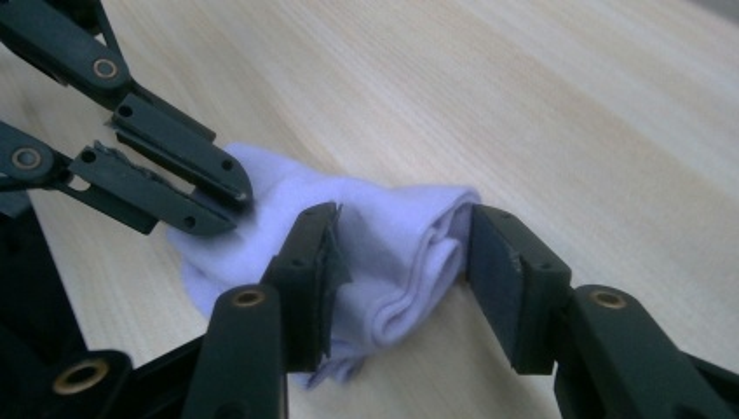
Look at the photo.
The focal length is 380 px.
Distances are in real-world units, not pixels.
Operator: I'd like to know the distance between the point at [729, 219] and the point at [391, 273]. Roughly is fine.
Robot: approx 4 in
Operator: How far does the point at [384, 294] sit from the point at [473, 390]? Roughly is fine.
Robot: Somewhere around 2 in.
Operator: What is the distance between the camera and the point at [628, 290]? Roughly is fine.
Robot: The point at [628, 290] sits about 4 in away.
Operator: Say whether the point at [384, 294] sits closer to the lens than the point at [738, 185] does.
Robot: yes
